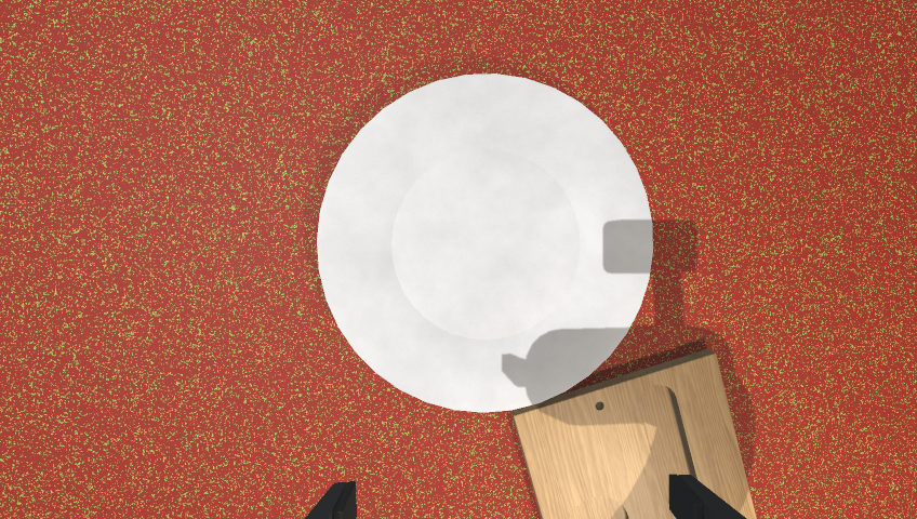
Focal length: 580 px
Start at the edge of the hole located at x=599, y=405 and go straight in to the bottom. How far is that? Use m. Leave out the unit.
0.006
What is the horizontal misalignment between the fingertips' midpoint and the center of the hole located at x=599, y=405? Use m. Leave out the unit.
0.137
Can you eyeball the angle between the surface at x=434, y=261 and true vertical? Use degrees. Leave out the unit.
90
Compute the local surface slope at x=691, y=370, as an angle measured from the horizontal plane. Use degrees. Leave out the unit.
0
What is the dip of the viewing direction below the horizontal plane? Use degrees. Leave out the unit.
84
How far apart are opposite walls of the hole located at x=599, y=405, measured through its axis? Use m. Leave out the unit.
0.007
